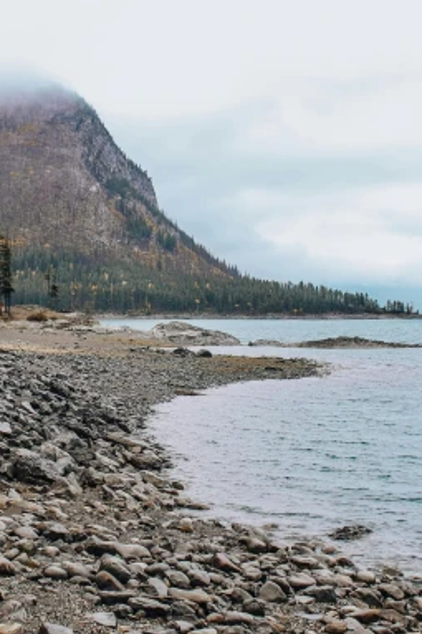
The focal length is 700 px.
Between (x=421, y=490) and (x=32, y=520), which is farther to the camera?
(x=421, y=490)

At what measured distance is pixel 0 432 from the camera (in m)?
15.7

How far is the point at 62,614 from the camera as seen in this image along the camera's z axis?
738cm

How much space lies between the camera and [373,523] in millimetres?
14941

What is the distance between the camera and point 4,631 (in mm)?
6291

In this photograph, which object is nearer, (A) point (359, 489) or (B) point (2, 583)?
(B) point (2, 583)

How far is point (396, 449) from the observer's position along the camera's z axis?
24.1 meters

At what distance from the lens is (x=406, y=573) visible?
1194 cm

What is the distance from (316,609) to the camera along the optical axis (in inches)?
365

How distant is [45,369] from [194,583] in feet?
94.3

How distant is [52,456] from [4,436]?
3.94 ft

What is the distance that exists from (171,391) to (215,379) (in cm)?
880

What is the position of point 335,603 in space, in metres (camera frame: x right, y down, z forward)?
(1.55, 3.64, 9.64)

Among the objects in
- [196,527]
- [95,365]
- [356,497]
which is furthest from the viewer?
[95,365]

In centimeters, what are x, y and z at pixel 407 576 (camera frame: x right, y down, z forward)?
(301, 399, 1176)

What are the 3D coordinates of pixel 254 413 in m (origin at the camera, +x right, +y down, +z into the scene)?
(1.80, 4.15, 31.88)

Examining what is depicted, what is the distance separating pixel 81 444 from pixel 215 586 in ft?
31.0

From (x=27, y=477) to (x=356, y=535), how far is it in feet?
20.6

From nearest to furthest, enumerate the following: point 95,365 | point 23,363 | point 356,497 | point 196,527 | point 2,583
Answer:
1. point 2,583
2. point 196,527
3. point 356,497
4. point 23,363
5. point 95,365

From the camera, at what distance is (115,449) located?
19061 mm

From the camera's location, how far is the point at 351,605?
968cm

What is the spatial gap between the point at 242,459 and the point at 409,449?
21.1 feet

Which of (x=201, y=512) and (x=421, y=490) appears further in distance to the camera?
(x=421, y=490)
